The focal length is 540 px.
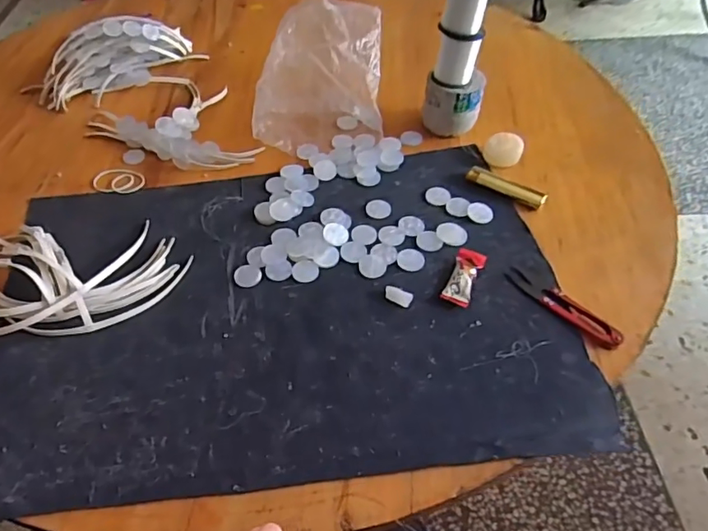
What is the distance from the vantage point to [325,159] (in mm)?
607

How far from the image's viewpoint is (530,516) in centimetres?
105.6

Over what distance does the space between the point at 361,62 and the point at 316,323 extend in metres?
0.377

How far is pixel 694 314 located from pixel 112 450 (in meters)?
1.384

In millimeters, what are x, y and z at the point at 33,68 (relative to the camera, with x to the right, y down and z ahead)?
(-481, -296, 752)

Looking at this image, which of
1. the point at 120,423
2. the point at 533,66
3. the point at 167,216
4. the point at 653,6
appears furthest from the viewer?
the point at 653,6

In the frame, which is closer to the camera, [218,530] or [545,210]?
[218,530]

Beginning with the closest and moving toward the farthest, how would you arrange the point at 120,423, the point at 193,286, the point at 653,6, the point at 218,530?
the point at 218,530 → the point at 120,423 → the point at 193,286 → the point at 653,6

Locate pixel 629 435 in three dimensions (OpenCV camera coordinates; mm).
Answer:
(554, 348, 1179)

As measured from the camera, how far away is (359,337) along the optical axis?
1.508 feet

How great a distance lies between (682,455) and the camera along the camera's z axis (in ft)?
3.768

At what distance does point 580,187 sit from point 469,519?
71.7 cm

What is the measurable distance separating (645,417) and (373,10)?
3.258 feet

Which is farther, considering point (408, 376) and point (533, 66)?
point (533, 66)

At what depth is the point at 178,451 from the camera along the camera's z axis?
38.9cm

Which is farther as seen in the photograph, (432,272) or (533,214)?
(533,214)

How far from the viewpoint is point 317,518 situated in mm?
366

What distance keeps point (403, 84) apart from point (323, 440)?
0.492 metres

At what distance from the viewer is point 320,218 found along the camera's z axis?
1.796 feet

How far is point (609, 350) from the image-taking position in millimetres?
468

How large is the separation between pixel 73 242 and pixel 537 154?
0.513 metres

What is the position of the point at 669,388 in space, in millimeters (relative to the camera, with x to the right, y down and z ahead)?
(661, 262, 1239)

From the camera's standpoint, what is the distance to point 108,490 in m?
0.367
